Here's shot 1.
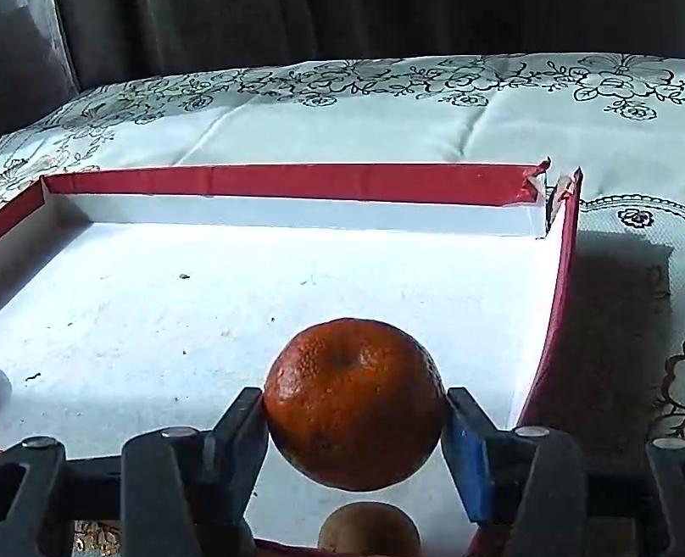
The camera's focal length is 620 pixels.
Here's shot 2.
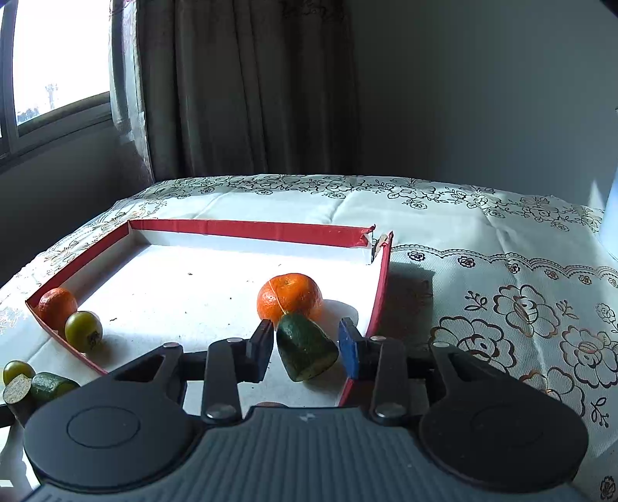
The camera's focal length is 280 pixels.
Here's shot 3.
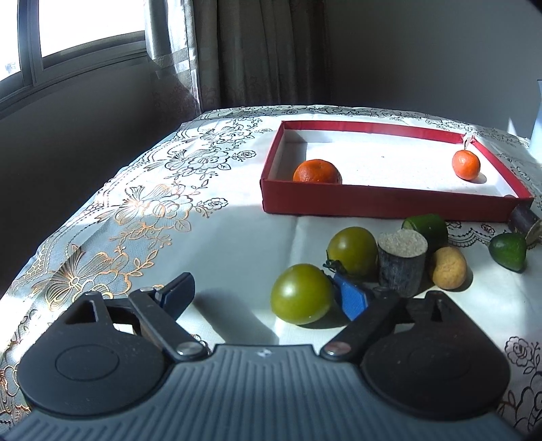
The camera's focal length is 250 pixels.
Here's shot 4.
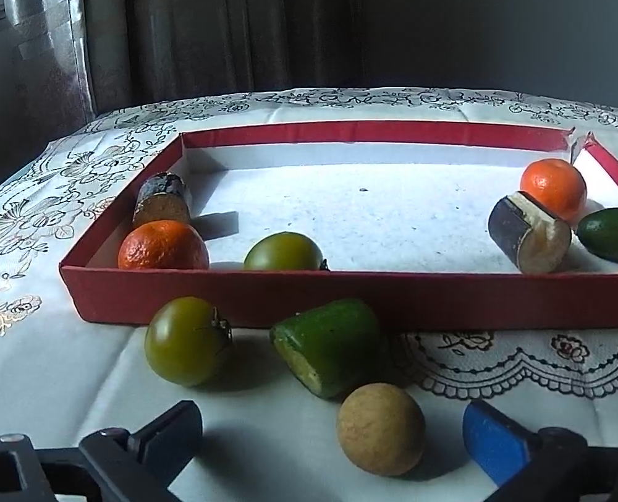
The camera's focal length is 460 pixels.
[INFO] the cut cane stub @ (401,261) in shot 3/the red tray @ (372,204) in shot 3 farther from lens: the red tray
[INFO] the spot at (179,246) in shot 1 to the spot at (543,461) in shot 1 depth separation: 243 mm
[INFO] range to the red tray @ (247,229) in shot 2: 280 mm
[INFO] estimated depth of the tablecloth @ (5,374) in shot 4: 180 mm
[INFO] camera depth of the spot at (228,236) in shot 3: 205 mm
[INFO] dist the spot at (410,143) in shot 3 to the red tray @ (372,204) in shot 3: 205 mm
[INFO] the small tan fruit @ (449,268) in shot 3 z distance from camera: 129 mm
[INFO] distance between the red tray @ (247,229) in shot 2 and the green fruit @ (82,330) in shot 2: 180 mm
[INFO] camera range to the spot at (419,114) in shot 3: 509 mm
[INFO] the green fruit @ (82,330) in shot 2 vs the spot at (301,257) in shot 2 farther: the spot at (301,257) in shot 2
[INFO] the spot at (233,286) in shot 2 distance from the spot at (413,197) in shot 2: 289 mm
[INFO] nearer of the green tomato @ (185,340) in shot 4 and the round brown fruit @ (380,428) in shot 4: the round brown fruit
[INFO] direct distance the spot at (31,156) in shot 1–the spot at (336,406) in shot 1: 515 mm
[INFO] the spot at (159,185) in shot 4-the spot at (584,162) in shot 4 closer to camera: the spot at (159,185) in shot 4
